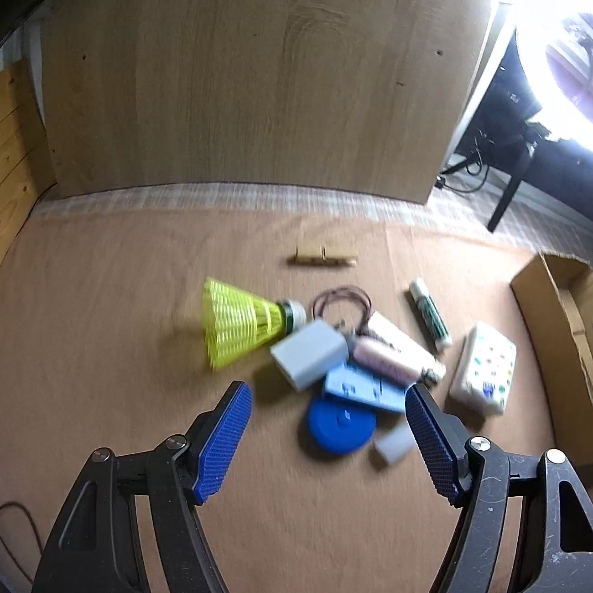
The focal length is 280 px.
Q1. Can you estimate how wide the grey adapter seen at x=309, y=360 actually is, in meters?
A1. Approximately 0.050 meters.

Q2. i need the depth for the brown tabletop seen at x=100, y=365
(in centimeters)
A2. 17.9 centimeters or so.

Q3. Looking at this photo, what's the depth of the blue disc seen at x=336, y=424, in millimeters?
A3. Close to 187 millimeters.

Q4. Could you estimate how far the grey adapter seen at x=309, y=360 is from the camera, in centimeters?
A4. Approximately 18.9 centimeters.

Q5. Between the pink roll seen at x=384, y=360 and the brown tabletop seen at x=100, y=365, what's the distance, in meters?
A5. approx 0.243 meters

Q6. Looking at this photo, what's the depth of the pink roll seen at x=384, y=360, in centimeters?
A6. 20.9 centimeters or so.

